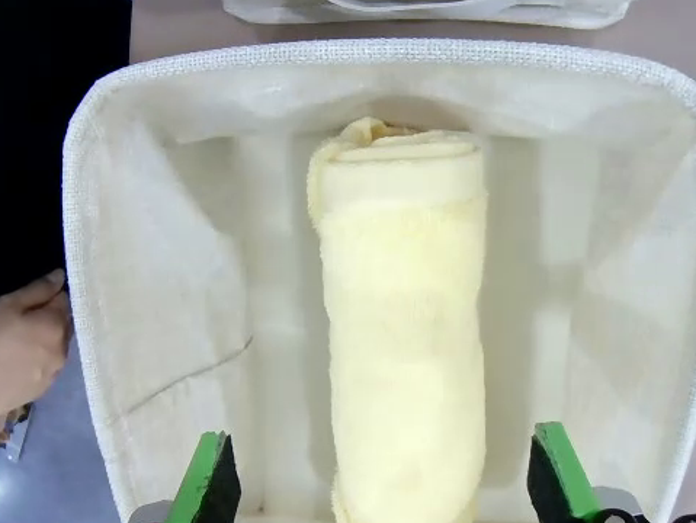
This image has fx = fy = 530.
the depth at the spot at (480,352), in centimeters? Round it.
Answer:
That's 24 cm.
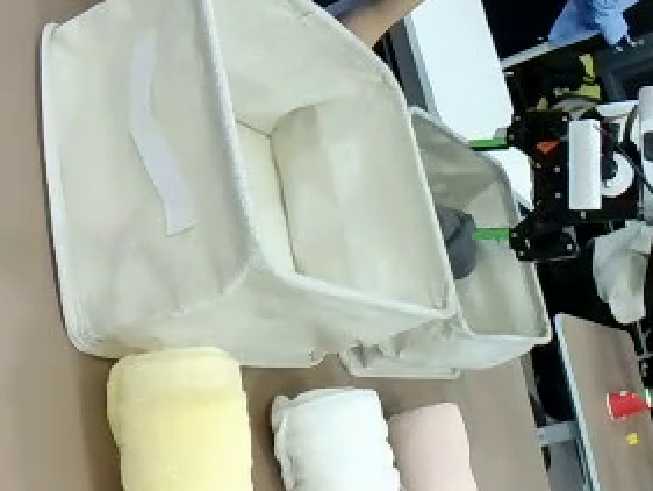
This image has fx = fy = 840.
the depth at the spot at (254,273), in centimeters? Round it.
Answer:
That's 41 cm.
